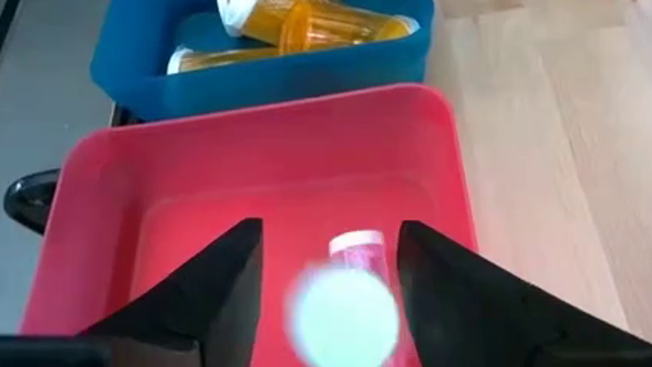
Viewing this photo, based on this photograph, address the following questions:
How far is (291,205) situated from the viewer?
27.0 cm

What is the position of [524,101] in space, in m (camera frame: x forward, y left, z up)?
(0.269, -0.104, 0.044)

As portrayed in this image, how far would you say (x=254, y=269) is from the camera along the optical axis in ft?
0.293

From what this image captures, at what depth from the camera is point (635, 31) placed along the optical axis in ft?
0.897

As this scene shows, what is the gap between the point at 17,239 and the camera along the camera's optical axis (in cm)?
129.0

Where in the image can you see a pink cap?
(358,246)

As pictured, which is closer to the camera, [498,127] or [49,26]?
[498,127]

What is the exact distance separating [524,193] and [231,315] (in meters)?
0.208

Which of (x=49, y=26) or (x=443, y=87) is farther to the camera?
(x=49, y=26)

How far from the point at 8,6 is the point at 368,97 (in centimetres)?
215.7

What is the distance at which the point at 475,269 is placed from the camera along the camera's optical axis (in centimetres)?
8.0

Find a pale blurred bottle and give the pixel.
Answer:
[340, 318]

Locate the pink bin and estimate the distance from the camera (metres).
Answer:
[100, 230], 0.239 metres

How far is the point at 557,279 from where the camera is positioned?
0.231 m

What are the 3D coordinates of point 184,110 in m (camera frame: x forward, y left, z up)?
(0.264, 0.078, 0.040)

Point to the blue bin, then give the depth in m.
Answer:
[138,46], 0.290 m

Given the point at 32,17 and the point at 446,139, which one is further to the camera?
the point at 32,17

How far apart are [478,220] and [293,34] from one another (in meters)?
0.133

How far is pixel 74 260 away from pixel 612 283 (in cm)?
23.9

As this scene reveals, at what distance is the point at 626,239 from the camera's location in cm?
23.3

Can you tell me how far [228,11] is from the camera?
0.272 metres
